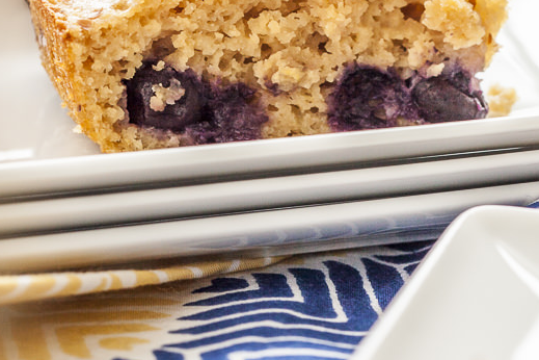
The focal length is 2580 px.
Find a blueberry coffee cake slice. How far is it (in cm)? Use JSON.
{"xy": [254, 16], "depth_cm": 41.2}
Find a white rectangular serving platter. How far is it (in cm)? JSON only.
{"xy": [314, 184], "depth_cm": 38.4}
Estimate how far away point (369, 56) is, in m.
0.418
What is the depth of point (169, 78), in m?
0.410
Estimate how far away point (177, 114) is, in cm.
41.3
